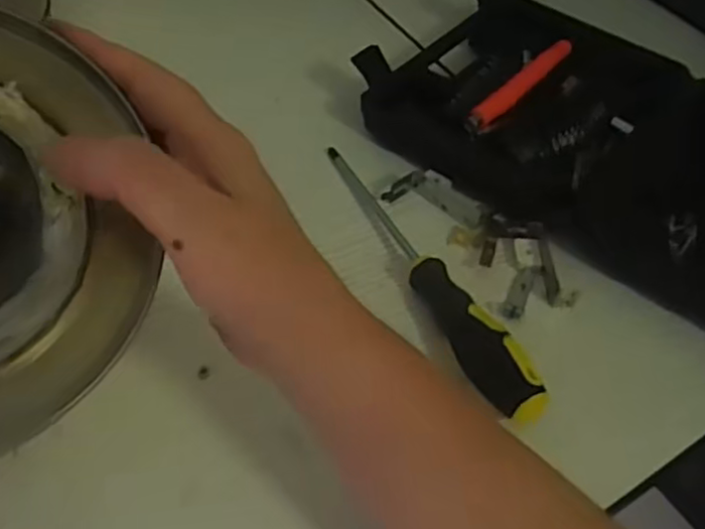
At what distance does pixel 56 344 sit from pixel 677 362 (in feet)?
1.059

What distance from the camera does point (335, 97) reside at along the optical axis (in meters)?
0.521

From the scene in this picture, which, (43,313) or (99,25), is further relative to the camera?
(99,25)

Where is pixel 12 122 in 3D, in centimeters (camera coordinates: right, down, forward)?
(-11.0, -4.6, 23.0)

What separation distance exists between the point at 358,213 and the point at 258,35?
21.7 cm

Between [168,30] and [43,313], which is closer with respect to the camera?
[43,313]

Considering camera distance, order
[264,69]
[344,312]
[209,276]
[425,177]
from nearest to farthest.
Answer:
[209,276], [344,312], [425,177], [264,69]

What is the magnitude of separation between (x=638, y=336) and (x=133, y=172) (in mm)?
308

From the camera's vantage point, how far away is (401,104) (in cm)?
48.0

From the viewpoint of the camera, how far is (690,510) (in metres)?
0.475

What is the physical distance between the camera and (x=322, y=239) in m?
0.439

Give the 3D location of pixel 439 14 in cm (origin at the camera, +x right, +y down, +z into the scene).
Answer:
(7.6, -21.7, 59.9)

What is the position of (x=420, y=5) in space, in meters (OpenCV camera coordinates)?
(0.060, -0.228, 0.609)

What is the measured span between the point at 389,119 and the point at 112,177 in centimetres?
30.1

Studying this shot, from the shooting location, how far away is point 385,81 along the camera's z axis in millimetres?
487

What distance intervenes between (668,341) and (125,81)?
31.8cm

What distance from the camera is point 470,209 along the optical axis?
1.474 ft

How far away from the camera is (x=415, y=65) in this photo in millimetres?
507

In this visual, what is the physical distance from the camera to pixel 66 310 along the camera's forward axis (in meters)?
0.224

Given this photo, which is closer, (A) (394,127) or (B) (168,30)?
(A) (394,127)

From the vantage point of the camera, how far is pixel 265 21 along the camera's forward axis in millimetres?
590

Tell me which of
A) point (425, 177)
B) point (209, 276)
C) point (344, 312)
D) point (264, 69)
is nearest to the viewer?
point (209, 276)
